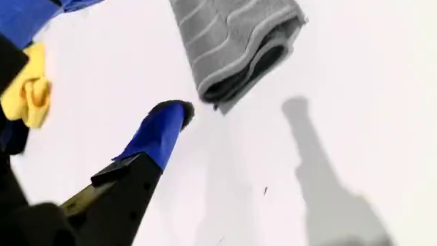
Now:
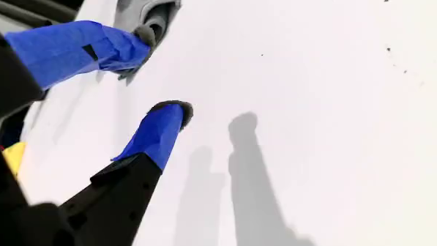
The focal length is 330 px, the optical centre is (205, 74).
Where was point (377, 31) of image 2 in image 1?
out of view
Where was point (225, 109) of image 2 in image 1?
[340, 8]
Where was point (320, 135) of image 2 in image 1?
out of view
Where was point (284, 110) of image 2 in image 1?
[420, 8]
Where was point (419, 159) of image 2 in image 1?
out of view
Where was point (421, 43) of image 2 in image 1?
out of view
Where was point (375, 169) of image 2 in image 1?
out of view
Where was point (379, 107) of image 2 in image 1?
out of view
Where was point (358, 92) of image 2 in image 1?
out of view
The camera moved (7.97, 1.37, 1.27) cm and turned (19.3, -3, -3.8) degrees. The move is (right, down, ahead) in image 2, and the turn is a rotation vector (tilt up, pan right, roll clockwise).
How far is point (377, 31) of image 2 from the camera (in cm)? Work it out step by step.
In image 1: out of view, so can't triangulate
Depth by eye ≈ 12.0 cm
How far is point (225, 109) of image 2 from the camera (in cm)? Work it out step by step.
In image 1: (340, 8)
Lens distortion: small
Without the rotation = (340, 8) rotated by (-19.3, 3, 3.8) degrees = (360, 130)
Shift in x = 360 - 225 = 135 px
Pixels from centre = 360 - 205 = 155 px
Depth = (focal length × move right - pixels from centre × move ahead) / shift = (330 × 7.97 - 155 × 1.27) / 135 = (2630.1 - 196.85) / 135 = 2433.25 / 135 = 18.0 cm
